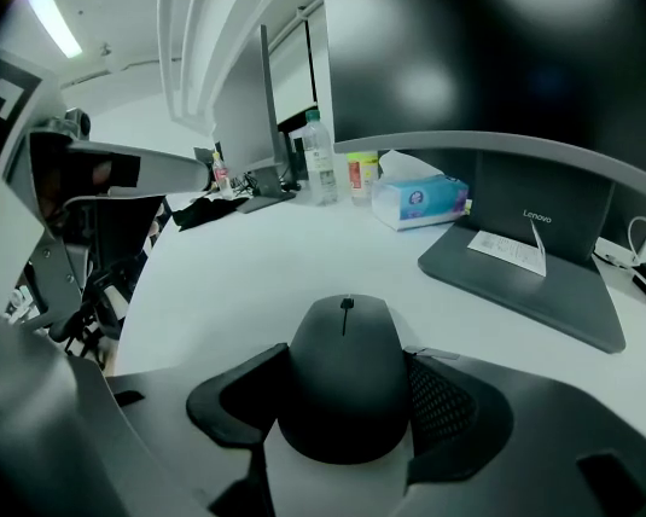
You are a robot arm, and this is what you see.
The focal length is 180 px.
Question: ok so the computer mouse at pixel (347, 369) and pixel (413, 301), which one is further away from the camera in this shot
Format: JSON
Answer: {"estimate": "pixel (413, 301)"}

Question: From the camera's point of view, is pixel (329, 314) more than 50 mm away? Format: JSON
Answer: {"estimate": true}

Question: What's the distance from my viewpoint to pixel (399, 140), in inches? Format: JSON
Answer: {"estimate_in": 6.6}

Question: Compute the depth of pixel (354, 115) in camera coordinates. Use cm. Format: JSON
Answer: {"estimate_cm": 19.7}

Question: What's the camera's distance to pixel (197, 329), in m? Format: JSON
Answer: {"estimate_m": 0.155}

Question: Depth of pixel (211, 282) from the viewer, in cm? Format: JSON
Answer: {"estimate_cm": 22.3}

